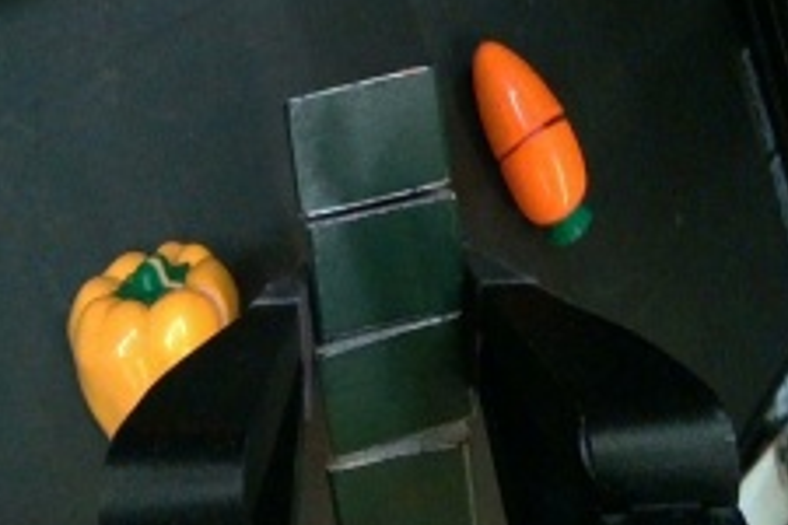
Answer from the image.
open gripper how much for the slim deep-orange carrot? approx. 36 millimetres
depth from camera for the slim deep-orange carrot approx. 255 millimetres
